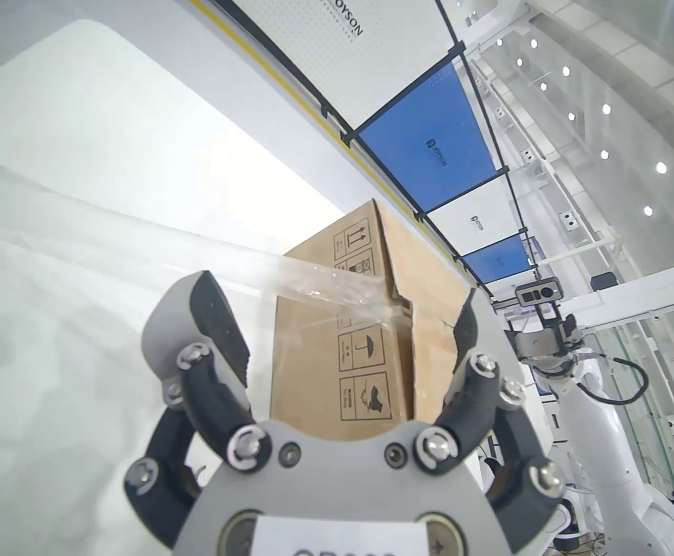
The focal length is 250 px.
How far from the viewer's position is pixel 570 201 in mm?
5376

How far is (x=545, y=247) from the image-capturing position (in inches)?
224.04

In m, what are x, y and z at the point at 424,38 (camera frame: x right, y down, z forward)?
(0.589, -1.752, 1.721)

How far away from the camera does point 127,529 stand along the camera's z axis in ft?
0.505

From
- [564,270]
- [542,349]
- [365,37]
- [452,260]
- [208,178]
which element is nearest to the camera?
[208,178]

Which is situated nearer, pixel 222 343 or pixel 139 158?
pixel 222 343

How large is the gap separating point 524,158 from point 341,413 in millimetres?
7428

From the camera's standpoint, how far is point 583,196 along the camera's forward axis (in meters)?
5.517

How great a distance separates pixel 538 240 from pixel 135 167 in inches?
286.29

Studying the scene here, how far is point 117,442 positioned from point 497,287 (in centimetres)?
629.9

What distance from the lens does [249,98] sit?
1530 millimetres

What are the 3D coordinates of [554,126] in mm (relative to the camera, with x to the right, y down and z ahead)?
(5176, -3742, 5745)

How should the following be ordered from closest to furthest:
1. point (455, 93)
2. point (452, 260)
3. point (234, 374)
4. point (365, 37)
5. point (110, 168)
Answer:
point (234, 374)
point (110, 168)
point (365, 37)
point (455, 93)
point (452, 260)

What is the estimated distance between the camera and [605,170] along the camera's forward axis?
17.494ft

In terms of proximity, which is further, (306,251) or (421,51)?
(421,51)

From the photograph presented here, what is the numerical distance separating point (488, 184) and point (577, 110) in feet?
17.960

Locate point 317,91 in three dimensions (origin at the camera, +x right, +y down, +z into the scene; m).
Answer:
(-0.218, -1.555, 2.038)

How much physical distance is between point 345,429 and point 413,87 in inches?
101.59

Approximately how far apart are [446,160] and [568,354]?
283.1 cm

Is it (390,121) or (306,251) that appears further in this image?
(390,121)

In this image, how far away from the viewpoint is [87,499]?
0.479 feet

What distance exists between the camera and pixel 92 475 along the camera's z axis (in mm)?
155

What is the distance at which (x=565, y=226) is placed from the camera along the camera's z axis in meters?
5.499
